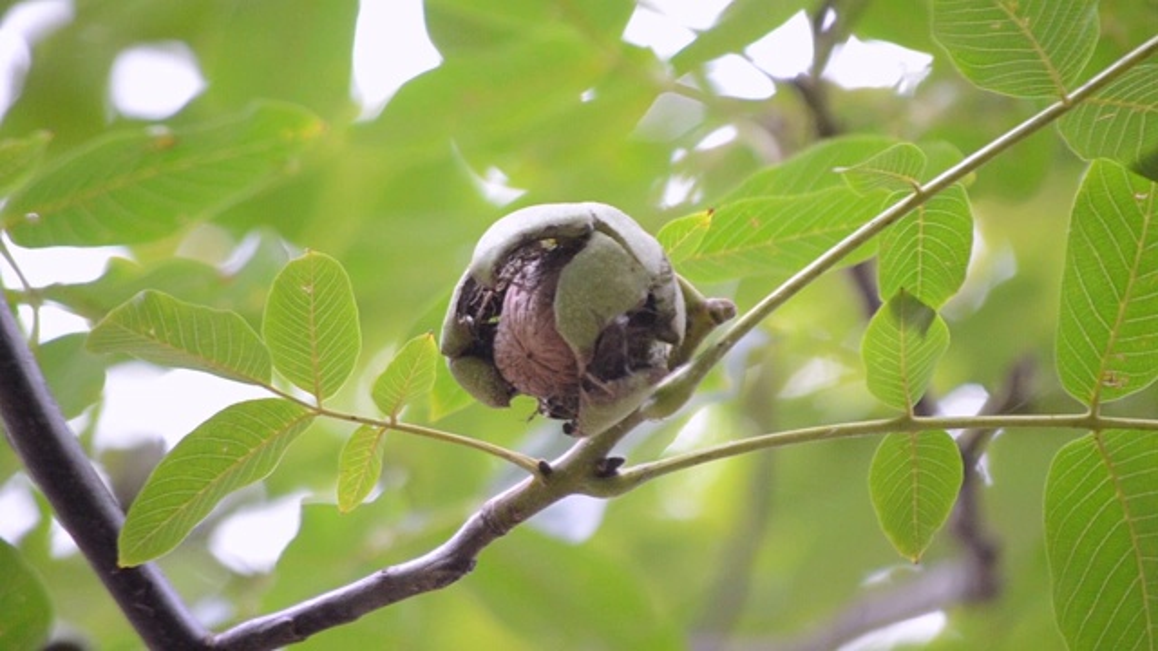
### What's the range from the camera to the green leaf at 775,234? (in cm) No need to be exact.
39

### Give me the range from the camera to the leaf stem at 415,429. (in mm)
353

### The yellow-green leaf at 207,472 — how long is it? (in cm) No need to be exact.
4

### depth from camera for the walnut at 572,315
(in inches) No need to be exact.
13

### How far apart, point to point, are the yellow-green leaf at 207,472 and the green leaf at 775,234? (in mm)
126

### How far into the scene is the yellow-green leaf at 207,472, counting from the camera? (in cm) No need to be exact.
36

